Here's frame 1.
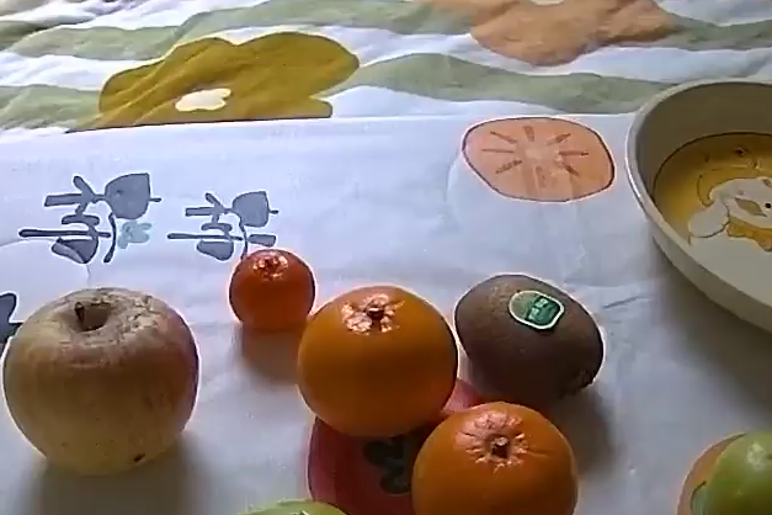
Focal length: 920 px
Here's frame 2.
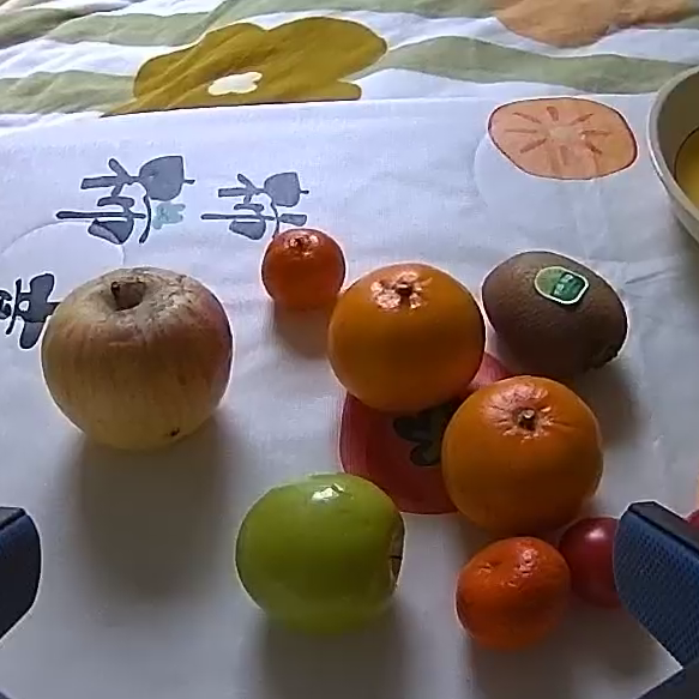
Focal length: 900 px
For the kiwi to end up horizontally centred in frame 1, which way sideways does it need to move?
left
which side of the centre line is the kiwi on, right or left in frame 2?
right
